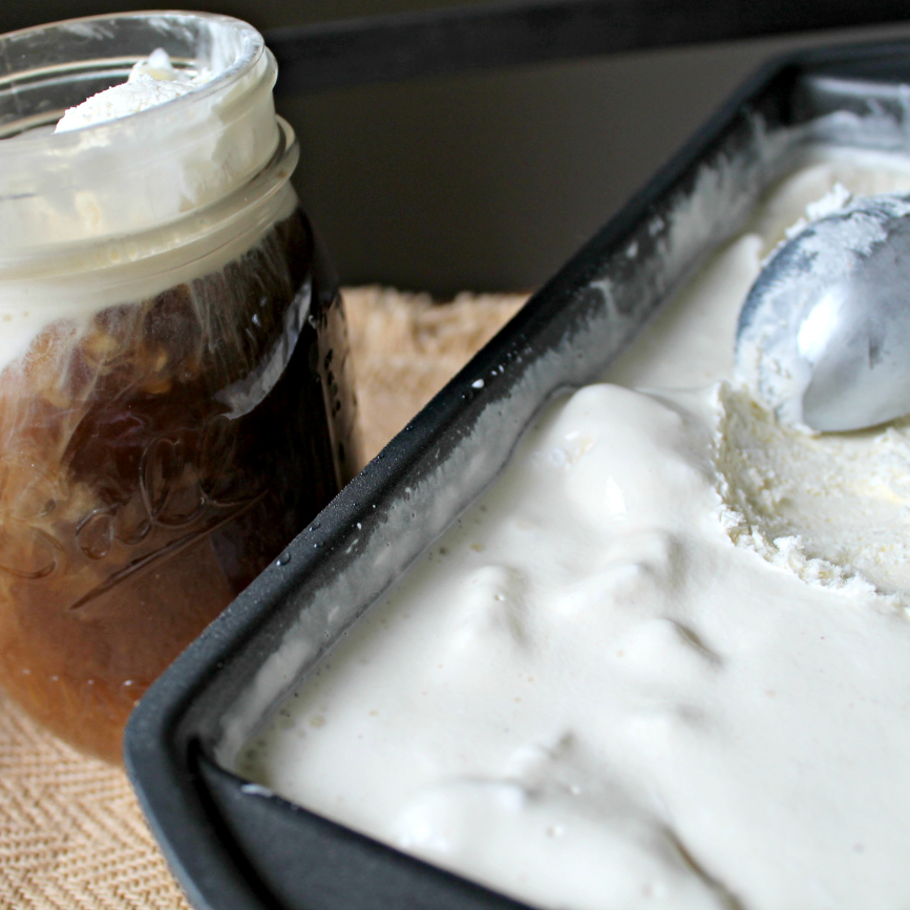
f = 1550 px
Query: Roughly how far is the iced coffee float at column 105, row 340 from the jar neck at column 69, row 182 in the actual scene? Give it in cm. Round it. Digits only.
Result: 3
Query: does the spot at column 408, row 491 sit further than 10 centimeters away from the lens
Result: Yes
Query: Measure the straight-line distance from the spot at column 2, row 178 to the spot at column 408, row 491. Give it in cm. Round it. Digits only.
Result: 8
